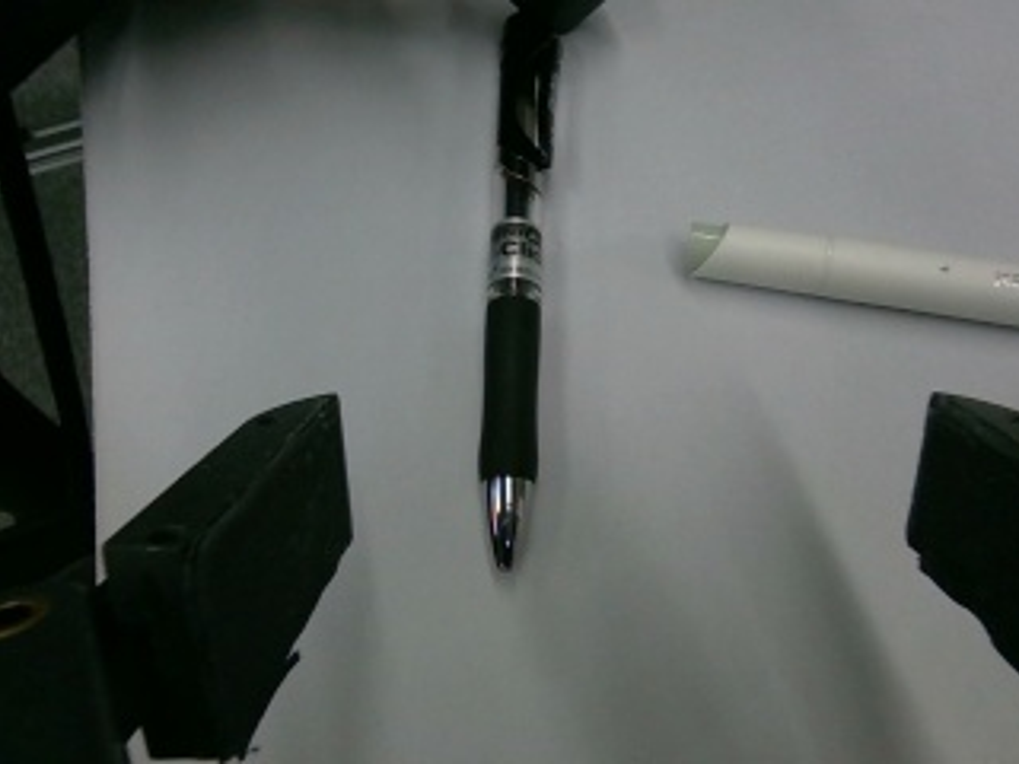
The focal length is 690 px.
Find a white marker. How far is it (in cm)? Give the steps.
Location: (979, 288)
Endpoints: (958, 320), (967, 260)
Size in the image = sqrt((967 - 958)**2 + (320 - 260)**2) = 61 px
Real size ~ 1.2 cm
Distance from the camera = focal length * real size / size in the image = 690 * 1.2 / 61 = 13.6 cm
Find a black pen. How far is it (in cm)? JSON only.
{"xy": [511, 354], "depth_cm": 14.3}
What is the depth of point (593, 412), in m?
0.14
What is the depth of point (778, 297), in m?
0.15
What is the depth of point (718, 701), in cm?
11.9
